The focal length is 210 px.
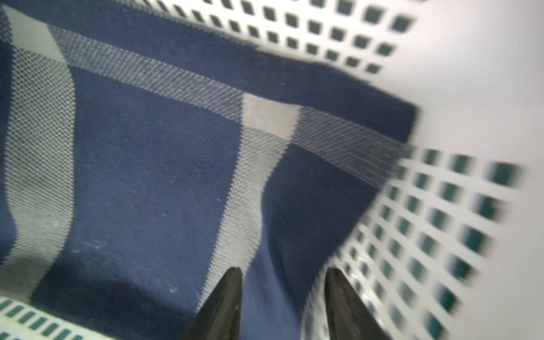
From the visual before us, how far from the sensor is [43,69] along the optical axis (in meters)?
0.12

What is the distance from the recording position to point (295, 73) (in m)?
0.11

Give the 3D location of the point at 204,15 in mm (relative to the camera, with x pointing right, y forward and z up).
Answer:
(-32, 99, 69)

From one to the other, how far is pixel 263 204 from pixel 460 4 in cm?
11.5

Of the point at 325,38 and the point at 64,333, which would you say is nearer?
the point at 325,38

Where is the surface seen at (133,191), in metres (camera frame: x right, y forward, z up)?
(-0.086, 0.130, -0.013)

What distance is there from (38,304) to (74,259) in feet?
0.11

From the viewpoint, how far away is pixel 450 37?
69 millimetres

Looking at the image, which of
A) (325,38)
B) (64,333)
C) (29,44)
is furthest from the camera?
(64,333)

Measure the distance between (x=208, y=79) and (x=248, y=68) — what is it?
0.075 ft

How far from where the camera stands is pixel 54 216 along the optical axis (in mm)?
136

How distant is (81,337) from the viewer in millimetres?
138

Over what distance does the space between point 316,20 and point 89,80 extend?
0.13 m

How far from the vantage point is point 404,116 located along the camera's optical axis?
10.5 cm

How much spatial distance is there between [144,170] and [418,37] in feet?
0.49

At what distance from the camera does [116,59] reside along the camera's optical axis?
0.368 feet

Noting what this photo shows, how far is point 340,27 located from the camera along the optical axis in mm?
85

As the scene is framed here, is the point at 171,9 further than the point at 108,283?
No

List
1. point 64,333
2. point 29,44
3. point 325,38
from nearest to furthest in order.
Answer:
1. point 325,38
2. point 29,44
3. point 64,333

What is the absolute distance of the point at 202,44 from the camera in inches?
4.14

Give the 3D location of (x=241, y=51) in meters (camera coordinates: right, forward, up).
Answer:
(-0.016, 0.106, 0.057)

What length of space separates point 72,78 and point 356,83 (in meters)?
0.16

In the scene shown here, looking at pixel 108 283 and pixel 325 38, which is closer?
pixel 325 38
